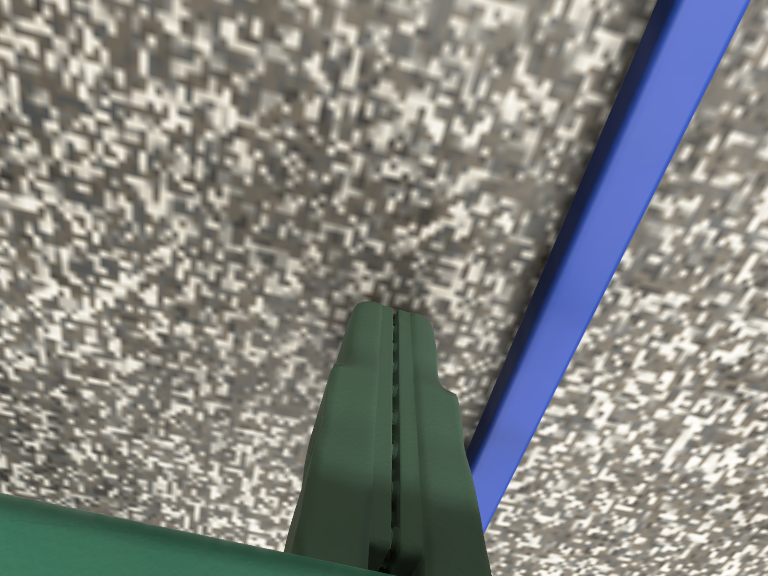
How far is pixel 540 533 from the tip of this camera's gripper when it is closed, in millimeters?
102

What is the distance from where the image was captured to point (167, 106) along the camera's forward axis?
0.103 m

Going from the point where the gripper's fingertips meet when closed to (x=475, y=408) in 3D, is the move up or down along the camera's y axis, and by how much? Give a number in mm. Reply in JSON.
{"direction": "down", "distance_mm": 31}

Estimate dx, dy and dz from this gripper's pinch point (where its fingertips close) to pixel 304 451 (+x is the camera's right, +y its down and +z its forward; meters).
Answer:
(-0.027, 0.047, 0.003)

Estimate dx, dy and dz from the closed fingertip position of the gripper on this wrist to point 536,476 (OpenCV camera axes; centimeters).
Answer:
(5.1, 5.7, 0.6)

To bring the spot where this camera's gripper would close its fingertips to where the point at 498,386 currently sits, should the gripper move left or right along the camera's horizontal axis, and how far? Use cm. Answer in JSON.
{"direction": "right", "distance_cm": 3.3}

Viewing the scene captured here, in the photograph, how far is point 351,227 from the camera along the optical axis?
4.53 inches

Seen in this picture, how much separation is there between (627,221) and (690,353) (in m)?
0.054

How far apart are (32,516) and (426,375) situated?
2.82 inches

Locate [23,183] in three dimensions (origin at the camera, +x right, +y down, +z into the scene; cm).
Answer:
(-9.0, -2.6, 11.2)

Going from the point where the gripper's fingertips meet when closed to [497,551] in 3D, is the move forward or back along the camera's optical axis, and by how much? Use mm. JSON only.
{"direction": "forward", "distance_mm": 23}

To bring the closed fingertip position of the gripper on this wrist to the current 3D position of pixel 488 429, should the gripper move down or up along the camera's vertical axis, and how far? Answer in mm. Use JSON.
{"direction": "down", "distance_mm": 35}

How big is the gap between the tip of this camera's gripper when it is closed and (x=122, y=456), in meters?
0.102

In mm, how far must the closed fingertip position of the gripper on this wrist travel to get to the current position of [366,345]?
44

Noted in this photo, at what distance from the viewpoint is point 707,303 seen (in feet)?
0.402

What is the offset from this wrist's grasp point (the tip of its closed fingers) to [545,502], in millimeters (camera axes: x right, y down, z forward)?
(56, 68, 11)

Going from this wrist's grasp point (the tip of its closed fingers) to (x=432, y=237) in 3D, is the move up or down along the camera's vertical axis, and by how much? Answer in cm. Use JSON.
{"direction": "up", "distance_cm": 2.0}

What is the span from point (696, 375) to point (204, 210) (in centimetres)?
14.7

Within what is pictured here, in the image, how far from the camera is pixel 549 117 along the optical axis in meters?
0.103

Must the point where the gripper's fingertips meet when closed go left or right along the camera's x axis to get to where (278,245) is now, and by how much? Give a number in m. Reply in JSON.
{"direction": "left", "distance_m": 0.028}
